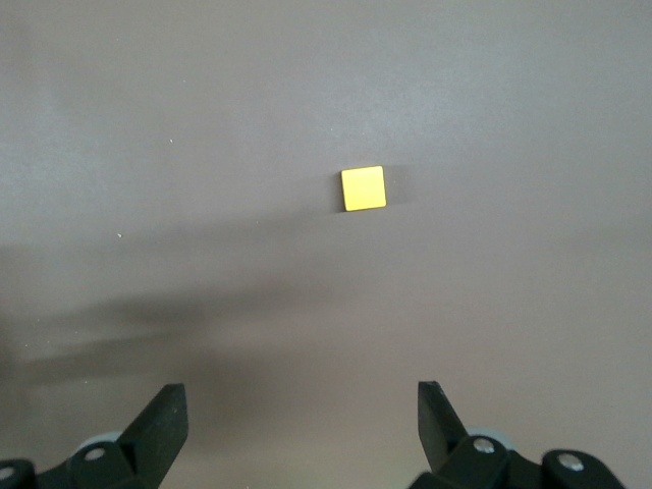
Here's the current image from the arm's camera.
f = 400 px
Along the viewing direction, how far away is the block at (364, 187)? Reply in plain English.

Looking through the camera, the block at (364, 187) is about 517 mm away.

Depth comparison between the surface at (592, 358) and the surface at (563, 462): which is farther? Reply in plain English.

When the surface at (592, 358) and the surface at (563, 462) are compared by camera distance, the farther is the surface at (592, 358).

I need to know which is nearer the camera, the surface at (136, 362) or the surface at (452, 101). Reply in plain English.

Of the surface at (136, 362) and the surface at (452, 101), the camera is closer to the surface at (452, 101).

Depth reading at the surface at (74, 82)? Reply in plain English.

The camera is separated from the surface at (74, 82) by 509 mm.

